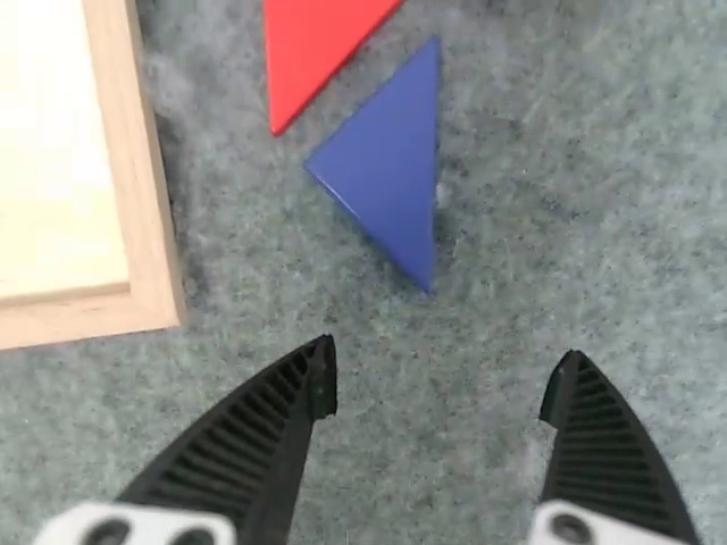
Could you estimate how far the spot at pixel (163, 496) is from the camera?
0.079 m
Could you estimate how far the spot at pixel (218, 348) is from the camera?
0.143 m
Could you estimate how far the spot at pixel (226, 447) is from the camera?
0.091 m
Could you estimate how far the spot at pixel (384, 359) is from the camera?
0.148 m
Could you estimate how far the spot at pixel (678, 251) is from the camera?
0.154 m
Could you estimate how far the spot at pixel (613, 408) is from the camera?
0.101 m
